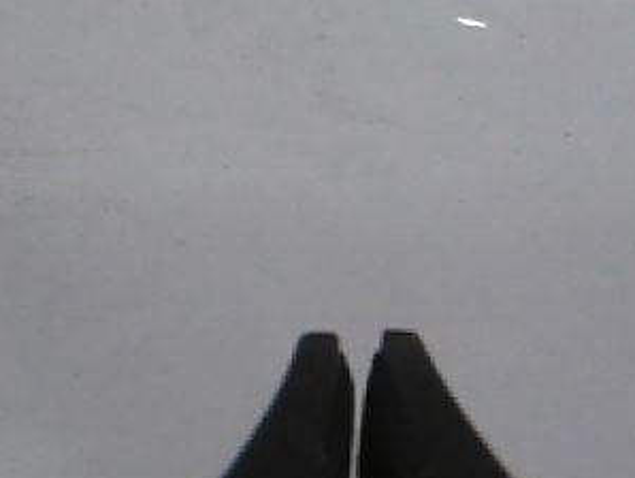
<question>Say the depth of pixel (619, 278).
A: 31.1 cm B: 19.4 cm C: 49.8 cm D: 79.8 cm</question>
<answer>B</answer>
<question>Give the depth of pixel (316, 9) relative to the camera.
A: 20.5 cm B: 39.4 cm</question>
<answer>A</answer>
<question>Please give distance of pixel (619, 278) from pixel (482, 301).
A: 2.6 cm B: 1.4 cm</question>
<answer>A</answer>
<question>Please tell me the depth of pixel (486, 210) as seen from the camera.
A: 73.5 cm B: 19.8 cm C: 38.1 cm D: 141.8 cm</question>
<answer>B</answer>
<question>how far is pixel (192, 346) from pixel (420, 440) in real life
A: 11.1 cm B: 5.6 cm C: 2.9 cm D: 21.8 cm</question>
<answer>A</answer>
